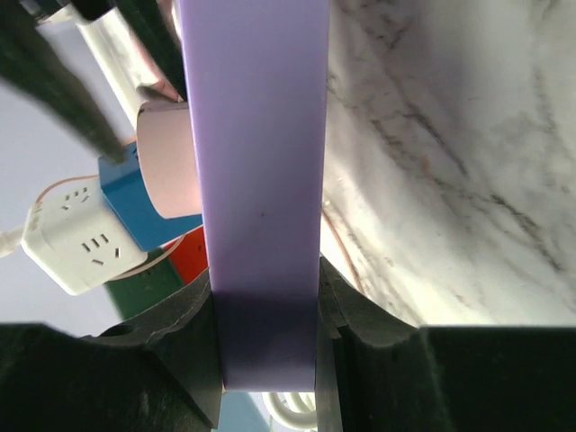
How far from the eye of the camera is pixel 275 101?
7.6 centimetres

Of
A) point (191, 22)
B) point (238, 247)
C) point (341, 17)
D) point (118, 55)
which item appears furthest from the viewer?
point (118, 55)

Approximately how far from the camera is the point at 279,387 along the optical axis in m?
0.12

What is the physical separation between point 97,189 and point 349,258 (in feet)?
0.60

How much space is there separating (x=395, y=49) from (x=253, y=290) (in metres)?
0.09

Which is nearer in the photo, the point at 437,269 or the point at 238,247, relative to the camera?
the point at 238,247

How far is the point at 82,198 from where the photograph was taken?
0.25 m

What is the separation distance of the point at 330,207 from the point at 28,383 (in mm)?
187

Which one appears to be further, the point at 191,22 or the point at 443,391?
the point at 191,22

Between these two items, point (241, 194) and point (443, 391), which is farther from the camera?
point (241, 194)

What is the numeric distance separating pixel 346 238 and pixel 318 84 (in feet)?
0.49

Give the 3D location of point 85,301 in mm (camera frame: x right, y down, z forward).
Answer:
(-377, 149, 645)

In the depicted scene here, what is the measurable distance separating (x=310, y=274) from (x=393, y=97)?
0.08 metres

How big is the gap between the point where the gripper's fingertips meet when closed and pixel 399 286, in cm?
8.0

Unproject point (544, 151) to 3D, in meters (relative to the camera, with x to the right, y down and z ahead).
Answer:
(0.070, -0.019, 0.095)

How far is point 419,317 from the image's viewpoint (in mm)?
188

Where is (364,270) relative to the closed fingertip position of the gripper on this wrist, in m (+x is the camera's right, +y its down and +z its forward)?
(0.051, 0.012, 0.067)

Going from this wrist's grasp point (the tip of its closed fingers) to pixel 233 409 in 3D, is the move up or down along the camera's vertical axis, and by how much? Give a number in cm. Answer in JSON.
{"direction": "down", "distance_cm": 11.4}

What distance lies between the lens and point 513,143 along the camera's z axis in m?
0.10

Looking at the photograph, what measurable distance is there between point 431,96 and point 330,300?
76 mm

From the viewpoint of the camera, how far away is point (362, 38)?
0.424 feet

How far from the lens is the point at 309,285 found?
97 mm

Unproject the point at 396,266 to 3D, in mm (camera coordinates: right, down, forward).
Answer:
(55, 24, 184)

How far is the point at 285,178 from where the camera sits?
83 mm

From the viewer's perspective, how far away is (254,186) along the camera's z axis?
85 mm

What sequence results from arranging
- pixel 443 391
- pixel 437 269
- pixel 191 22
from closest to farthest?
pixel 443 391
pixel 191 22
pixel 437 269

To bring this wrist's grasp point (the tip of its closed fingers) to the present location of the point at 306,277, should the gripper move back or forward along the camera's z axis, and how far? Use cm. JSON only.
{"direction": "back", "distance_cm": 5.3}
